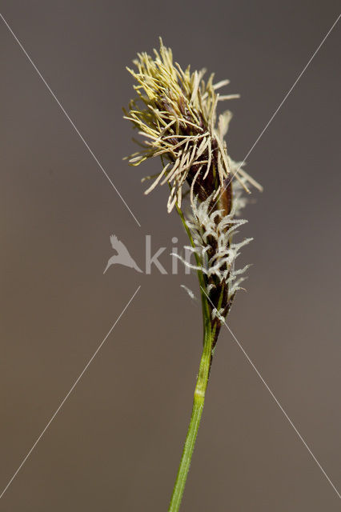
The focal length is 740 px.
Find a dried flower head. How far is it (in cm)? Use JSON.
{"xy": [194, 166], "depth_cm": 5.9}
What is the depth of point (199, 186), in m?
0.060
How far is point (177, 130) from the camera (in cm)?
5.9
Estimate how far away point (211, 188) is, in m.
0.060
